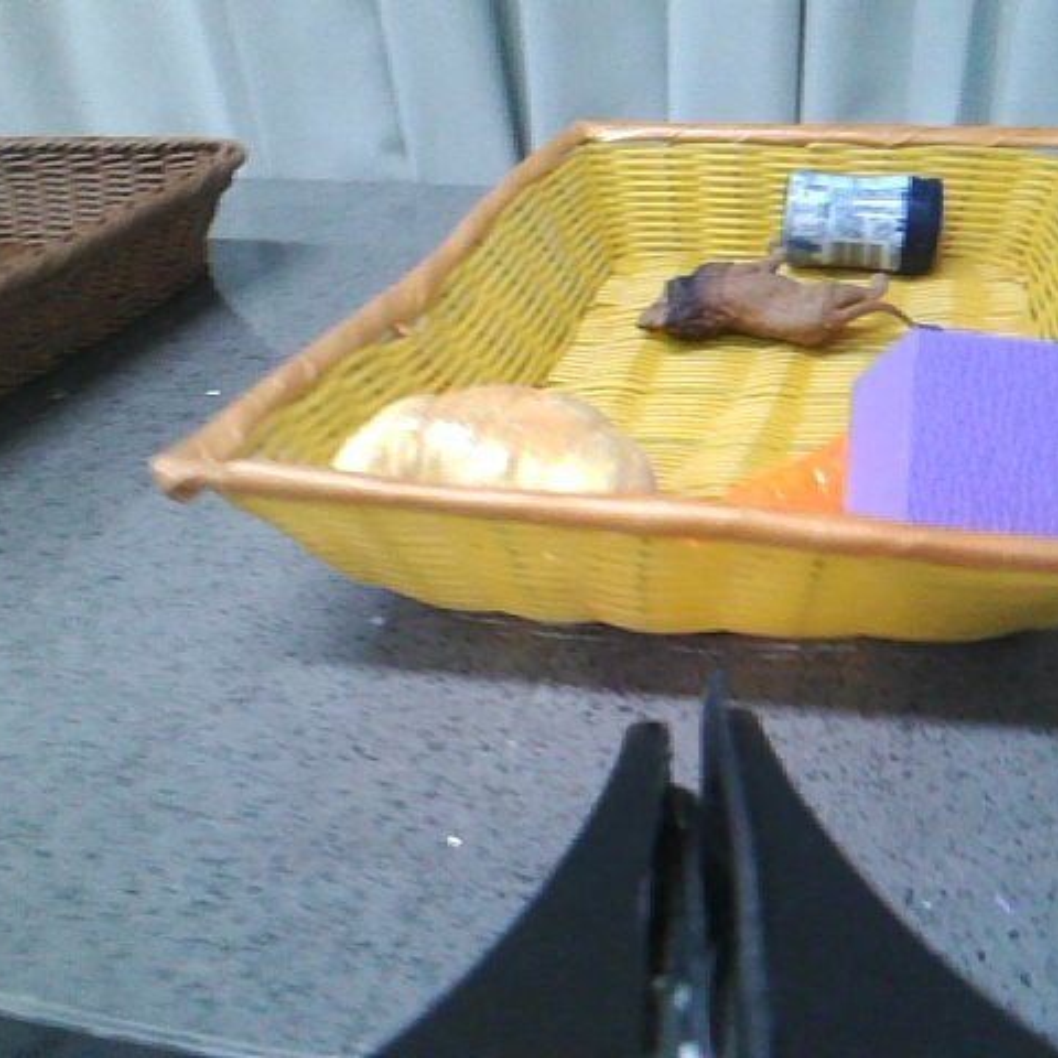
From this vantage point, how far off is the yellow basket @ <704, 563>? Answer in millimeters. ~280 mm.
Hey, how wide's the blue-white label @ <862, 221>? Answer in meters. ~0.060 m.
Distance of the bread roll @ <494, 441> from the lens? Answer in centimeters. ~32.6 cm.
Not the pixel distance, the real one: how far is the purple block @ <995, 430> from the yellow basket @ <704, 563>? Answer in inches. ~3.3 in.
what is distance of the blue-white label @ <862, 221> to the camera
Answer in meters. ~0.539 m.
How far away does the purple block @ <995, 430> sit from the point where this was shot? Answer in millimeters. ~284 mm.
